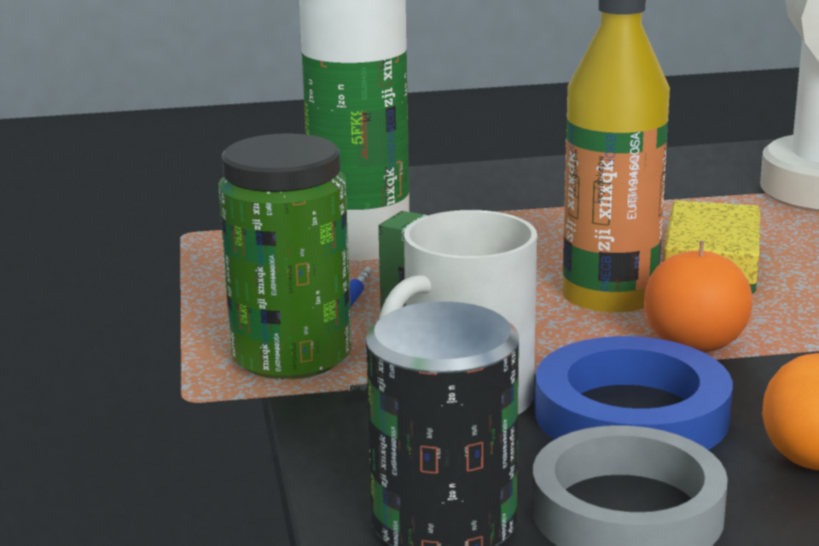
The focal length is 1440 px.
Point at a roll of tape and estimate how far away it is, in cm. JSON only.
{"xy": [638, 369], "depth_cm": 87.0}
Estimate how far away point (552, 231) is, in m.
1.114
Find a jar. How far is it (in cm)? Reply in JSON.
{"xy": [286, 255], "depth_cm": 85.0}
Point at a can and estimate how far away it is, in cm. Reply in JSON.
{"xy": [443, 425], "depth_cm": 67.2}
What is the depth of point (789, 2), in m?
1.147
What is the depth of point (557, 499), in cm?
71.1
